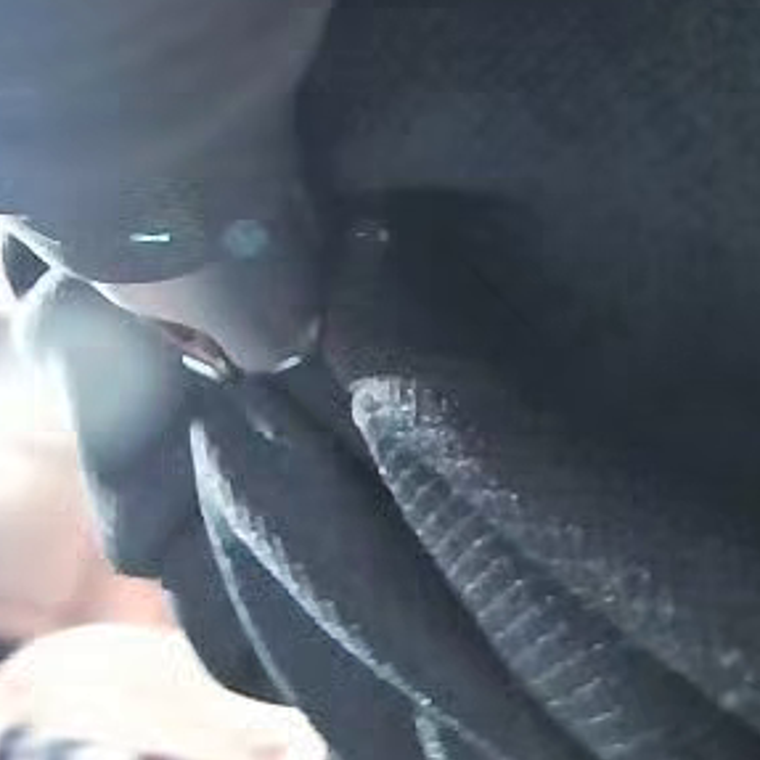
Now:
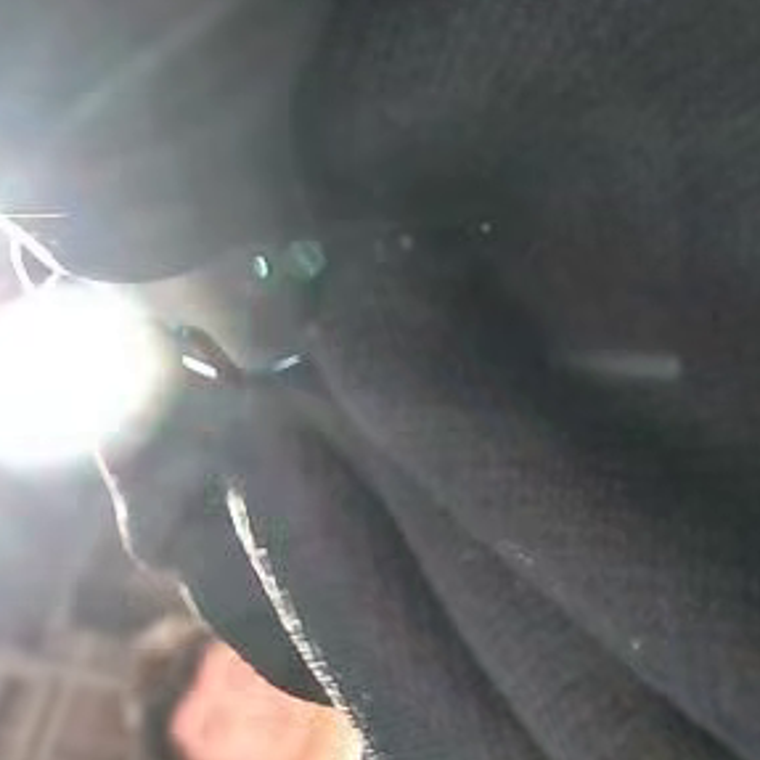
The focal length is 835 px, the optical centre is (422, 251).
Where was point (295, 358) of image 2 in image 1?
moved
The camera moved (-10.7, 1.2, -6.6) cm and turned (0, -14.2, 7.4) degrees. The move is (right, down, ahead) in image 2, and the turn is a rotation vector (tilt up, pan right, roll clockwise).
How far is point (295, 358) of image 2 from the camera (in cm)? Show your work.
Match in image 1: it moved, so can't triangulate
Depth by eye: about 9.3 cm
